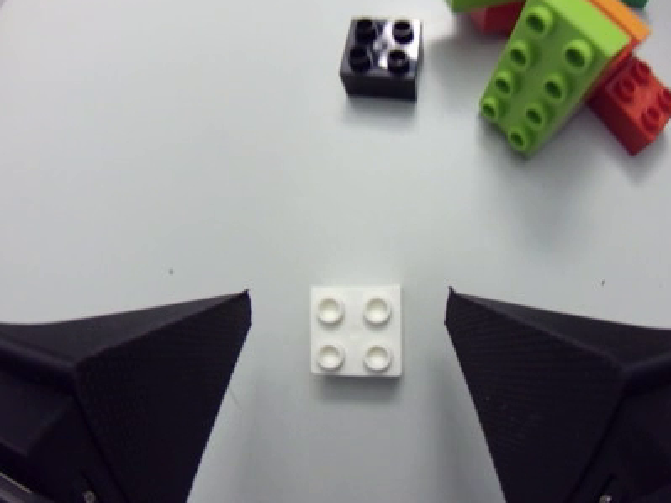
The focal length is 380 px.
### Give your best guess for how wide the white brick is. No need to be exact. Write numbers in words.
Thirty-one millimetres

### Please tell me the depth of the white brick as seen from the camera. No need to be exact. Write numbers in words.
One hundred twenty-two millimetres

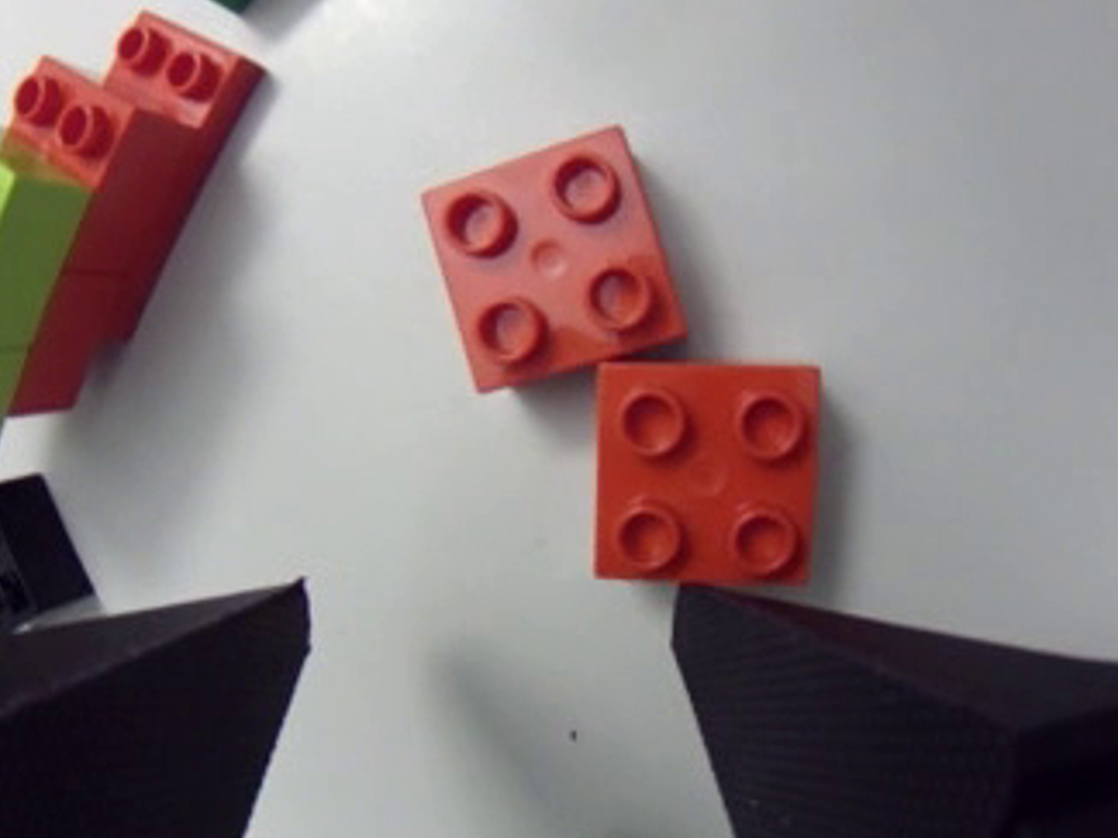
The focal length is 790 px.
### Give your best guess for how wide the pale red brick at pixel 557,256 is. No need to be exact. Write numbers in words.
Thirty-one millimetres

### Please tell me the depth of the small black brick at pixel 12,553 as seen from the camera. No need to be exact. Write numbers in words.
One hundred forty-four millimetres

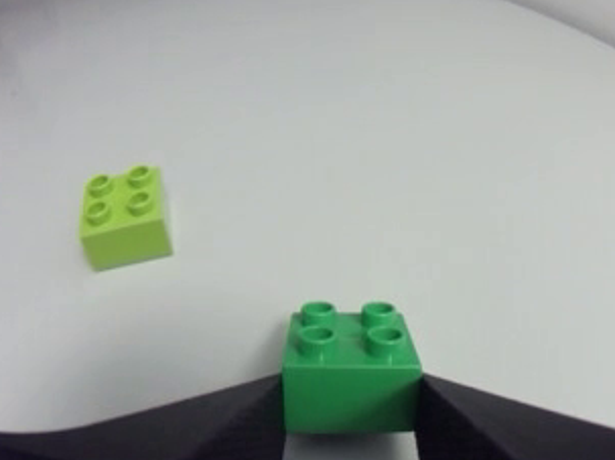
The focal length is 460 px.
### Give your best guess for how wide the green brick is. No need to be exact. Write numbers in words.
Thirty-two millimetres

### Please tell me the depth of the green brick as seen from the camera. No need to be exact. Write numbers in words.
One hundred five millimetres

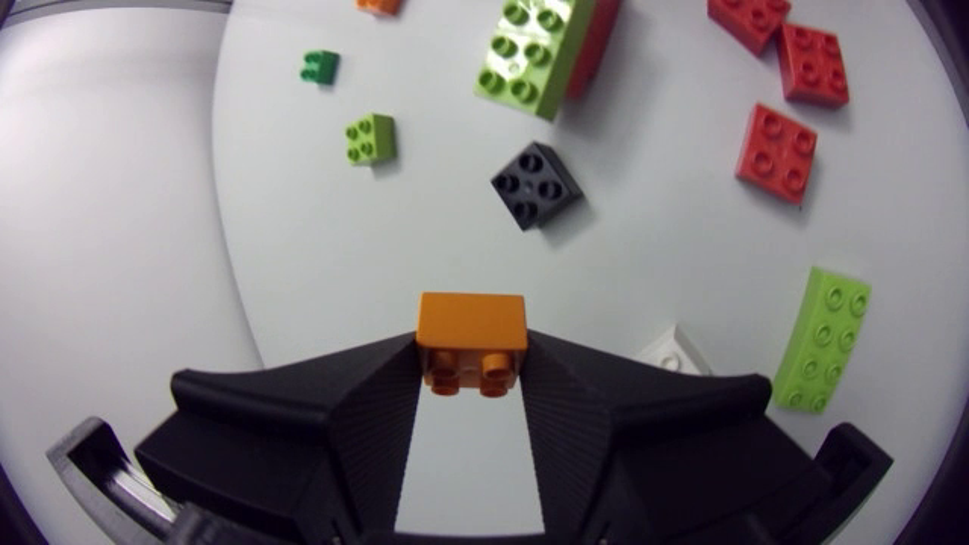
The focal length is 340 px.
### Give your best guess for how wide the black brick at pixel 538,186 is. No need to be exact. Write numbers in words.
Thirty-four millimetres

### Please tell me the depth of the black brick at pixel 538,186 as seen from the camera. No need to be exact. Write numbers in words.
One hundred fifty-three millimetres

